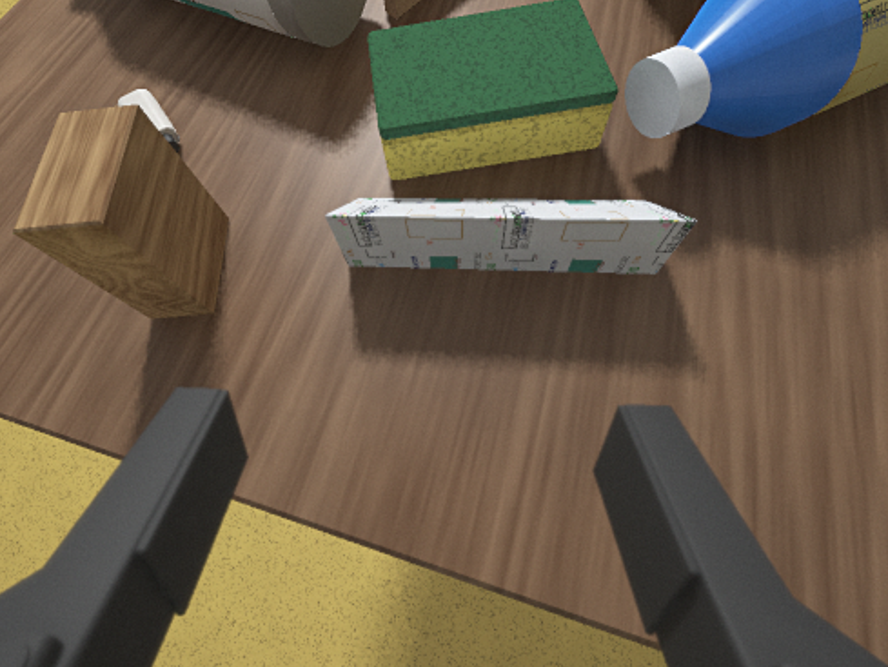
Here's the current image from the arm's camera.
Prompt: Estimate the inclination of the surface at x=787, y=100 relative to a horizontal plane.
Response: 84°

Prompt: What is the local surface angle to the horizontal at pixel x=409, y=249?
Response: 90°

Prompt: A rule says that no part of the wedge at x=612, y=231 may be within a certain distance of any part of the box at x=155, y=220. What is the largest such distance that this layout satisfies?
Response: 5.6 centimeters

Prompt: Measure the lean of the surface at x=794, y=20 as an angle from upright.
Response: 51°

